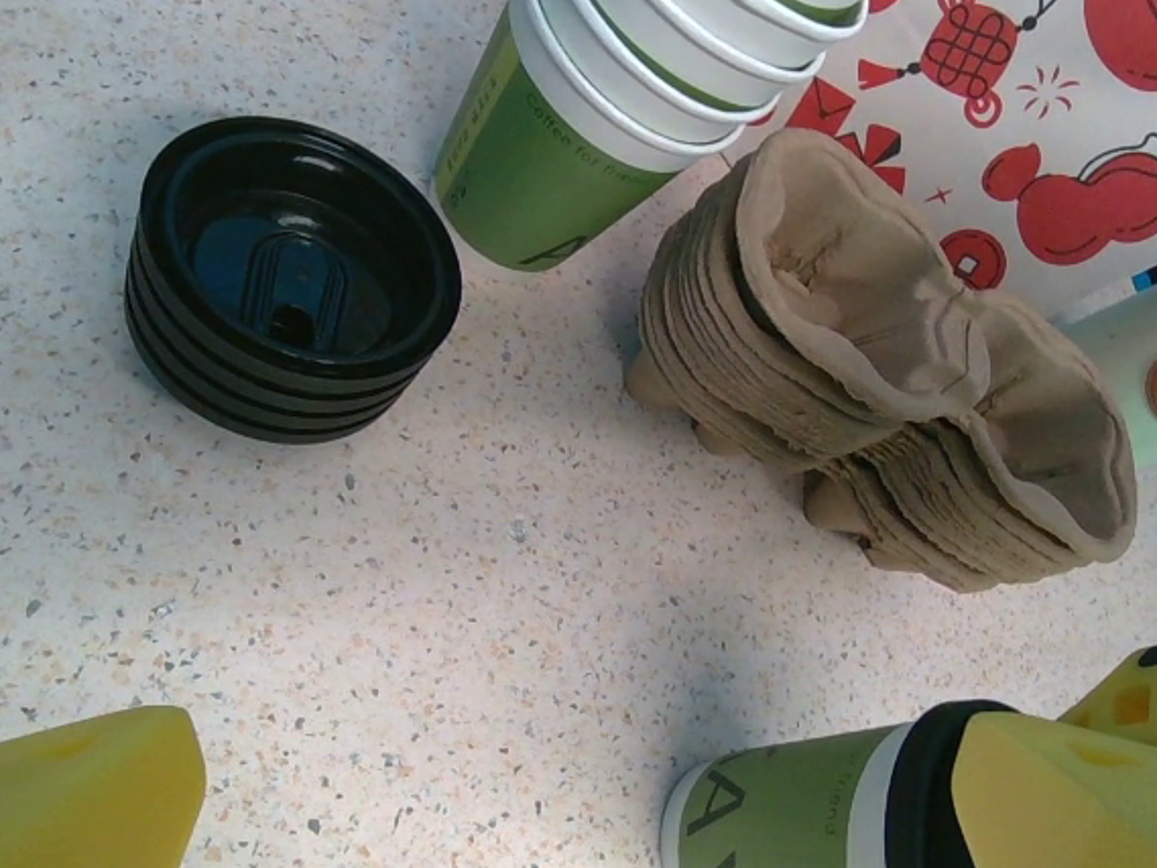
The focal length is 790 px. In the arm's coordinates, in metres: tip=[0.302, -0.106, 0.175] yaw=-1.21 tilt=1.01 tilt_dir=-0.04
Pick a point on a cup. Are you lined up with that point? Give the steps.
Cup: pixel (789, 848)
Where the gripper would land if lowered vertically: (267, 785)
Offset right in the picture ≈ 0.128 m
Offset up in the picture ≈ -0.015 m
Picture right, in the arm's axes = (cos(yaw), sin(yaw)) = (cos(-1.21), sin(-1.21)) = (0.353, -0.936)
Picture up, in the arm's axes = (-sin(yaw), cos(yaw)) = (0.936, 0.353)
Move = offset right * picture right + offset up * picture up = 0.128 * (0.353, -0.936) + (-0.015) * (0.936, 0.353) = (0.031, -0.125) m
Goal = tip + move = (0.302, -0.106) + (0.031, -0.125) = (0.333, -0.231) m
Length of the move = sqrt(0.031^2 + (-0.125)^2) = 0.129 m
Lined up (within 0.02 m)? 0.129 >= 0.02, so no
